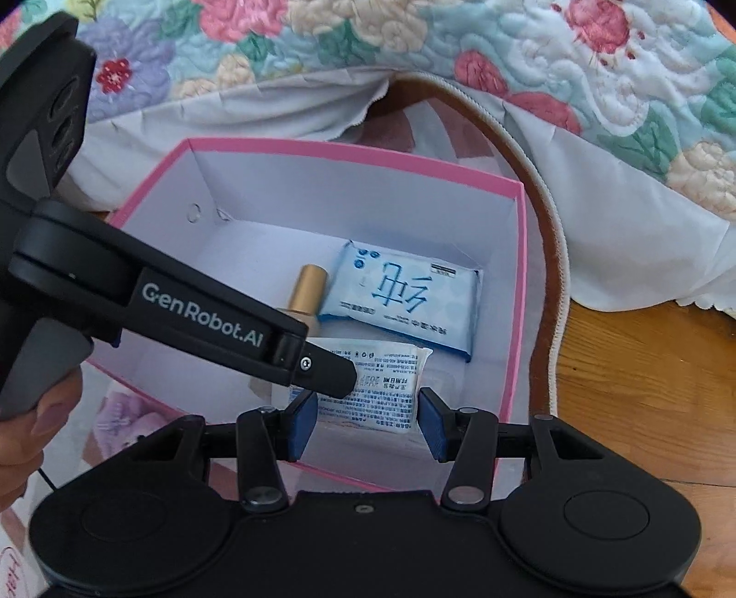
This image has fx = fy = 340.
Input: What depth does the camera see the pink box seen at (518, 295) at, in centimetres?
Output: Its depth is about 16.9 centimetres.
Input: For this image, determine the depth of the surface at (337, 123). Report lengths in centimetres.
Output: Approximately 33.1 centimetres.
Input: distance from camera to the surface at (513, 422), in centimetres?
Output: Approximately 24.1 centimetres.
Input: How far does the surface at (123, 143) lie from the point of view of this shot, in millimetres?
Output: Around 299 millimetres.
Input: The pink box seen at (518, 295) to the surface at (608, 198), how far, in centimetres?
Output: 12.9 centimetres or so.
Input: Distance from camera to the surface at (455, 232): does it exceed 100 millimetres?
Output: Yes
